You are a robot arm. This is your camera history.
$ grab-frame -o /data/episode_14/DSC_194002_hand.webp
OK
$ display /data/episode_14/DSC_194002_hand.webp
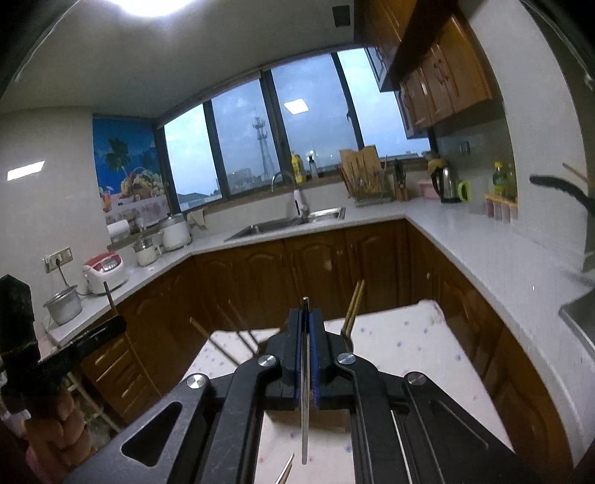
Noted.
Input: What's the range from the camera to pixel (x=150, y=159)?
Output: Its depth is about 5.6 feet.
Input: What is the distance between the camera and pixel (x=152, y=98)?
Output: 4.3 feet from the camera.
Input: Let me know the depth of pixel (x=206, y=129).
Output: Looks like 5.6 feet.
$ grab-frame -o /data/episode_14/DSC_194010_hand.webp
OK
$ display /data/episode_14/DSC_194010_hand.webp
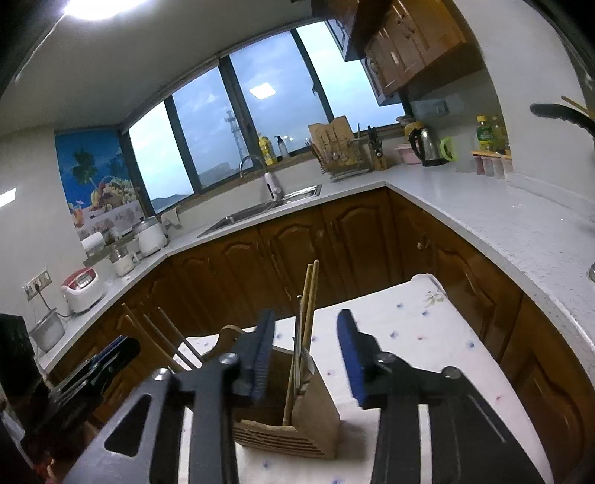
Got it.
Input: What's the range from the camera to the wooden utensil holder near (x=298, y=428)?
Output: Looks like 0.5 feet.
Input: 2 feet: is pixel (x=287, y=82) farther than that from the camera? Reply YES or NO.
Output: YES
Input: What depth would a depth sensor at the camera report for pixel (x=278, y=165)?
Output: Depth: 4.8 feet.
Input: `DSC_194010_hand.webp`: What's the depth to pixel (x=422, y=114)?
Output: It's roughly 3.8 feet from the lens.
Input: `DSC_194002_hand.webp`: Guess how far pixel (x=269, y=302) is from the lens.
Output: Looks like 4.5 feet.
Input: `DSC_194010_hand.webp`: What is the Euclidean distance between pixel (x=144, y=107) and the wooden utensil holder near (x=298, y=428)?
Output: approx 7.9 feet
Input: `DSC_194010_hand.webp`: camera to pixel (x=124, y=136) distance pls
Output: Somewhere near 4.9 feet.
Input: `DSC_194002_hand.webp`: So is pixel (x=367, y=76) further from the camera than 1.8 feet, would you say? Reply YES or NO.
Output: YES
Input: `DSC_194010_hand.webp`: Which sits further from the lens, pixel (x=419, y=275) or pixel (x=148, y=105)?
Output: Pixel (x=148, y=105) sits farther back.
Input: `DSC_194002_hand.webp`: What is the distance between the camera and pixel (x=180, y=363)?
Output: Estimated at 3.8 feet.
